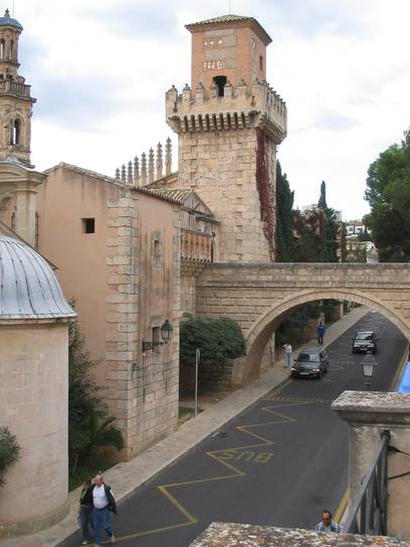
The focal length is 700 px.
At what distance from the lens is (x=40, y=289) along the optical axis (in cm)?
1360

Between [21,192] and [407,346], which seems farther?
[407,346]

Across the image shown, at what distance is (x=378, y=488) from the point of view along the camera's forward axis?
15.3 feet

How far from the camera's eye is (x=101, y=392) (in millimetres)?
17946

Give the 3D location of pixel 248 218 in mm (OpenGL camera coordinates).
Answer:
(2080, 2606, -33507)

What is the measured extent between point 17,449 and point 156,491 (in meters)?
4.29

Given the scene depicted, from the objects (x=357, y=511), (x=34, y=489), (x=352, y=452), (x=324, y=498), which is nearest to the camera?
(x=357, y=511)

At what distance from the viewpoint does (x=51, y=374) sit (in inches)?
534

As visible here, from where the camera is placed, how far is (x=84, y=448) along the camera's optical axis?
56.4 ft

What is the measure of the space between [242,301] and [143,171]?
37.3 feet

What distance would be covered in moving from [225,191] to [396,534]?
2939cm

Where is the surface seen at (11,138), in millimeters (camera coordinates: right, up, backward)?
(-9496, 6633, -34443)

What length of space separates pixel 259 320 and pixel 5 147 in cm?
1542

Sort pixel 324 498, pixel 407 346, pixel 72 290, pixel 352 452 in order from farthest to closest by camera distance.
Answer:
pixel 407 346, pixel 72 290, pixel 324 498, pixel 352 452

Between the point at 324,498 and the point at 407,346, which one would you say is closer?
the point at 324,498

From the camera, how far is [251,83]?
33773mm

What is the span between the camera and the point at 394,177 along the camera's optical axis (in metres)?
45.3

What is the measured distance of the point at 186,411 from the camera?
24.8 m

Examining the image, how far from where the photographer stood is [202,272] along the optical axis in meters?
29.8

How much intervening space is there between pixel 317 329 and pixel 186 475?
31831mm

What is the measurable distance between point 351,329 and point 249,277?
89.6 ft

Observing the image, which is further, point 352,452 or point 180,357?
point 180,357

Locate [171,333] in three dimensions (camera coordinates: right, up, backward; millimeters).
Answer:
(-972, -1726, -20205)
